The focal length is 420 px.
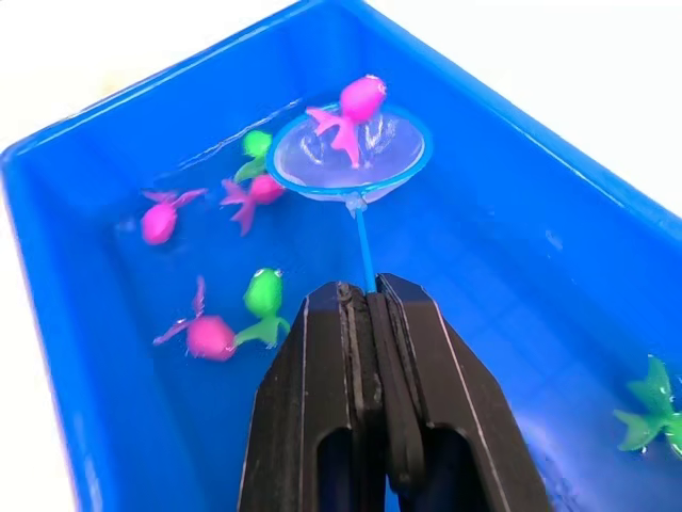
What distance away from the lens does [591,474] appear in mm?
145

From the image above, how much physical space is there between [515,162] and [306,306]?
0.134 metres

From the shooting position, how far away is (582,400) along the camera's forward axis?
157mm

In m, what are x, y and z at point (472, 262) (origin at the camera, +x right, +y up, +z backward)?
(0.061, -0.005, -0.194)

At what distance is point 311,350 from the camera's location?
0.211ft

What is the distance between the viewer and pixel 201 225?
0.785 feet

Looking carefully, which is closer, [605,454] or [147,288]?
[605,454]

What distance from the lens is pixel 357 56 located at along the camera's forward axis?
24.7 cm

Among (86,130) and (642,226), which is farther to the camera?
(86,130)

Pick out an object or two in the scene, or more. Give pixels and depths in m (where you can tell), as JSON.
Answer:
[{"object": "net", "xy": [345, 160]}, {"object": "pink fish", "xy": [352, 108], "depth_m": 0.185}]

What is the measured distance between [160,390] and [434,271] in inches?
5.24

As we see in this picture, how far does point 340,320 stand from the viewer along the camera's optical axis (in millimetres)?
69

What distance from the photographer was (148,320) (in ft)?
0.677

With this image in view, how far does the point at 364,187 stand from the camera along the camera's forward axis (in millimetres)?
167

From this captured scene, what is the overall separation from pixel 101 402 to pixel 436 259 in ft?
0.483

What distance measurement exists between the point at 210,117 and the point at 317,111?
0.287 feet

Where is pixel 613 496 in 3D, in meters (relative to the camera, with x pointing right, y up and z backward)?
(0.092, -0.083, -0.140)
